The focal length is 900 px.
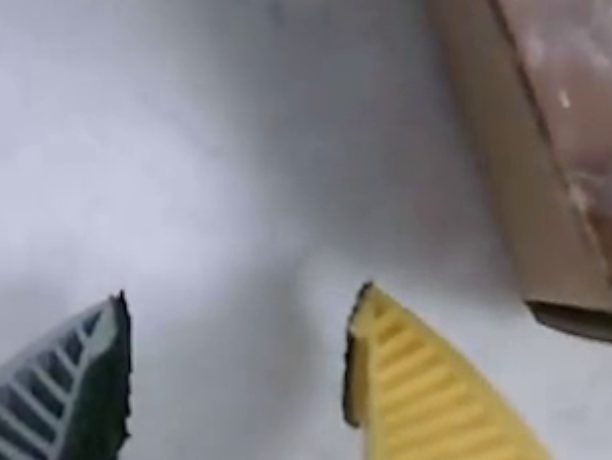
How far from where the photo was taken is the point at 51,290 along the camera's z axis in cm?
15.5

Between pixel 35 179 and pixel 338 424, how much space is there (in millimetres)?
68

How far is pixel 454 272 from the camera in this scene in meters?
0.156

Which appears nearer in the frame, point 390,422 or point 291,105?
point 390,422

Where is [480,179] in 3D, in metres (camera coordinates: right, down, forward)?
(0.029, -0.009, 0.158)

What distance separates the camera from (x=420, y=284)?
0.156 meters

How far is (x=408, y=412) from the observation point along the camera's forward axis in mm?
107

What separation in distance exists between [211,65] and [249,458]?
0.224 ft

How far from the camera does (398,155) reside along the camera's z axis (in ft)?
0.522

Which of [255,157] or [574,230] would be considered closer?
[574,230]

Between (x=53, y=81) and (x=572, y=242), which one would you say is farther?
(x=53, y=81)

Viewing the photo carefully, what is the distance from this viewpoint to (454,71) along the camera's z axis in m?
0.153

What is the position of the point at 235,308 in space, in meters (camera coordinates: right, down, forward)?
(-0.012, 0.013, 0.155)

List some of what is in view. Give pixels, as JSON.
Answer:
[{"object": "box", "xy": [464, 57]}]

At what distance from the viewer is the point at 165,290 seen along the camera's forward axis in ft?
0.509

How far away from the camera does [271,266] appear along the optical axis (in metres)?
0.156

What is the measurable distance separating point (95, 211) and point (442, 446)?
0.080m
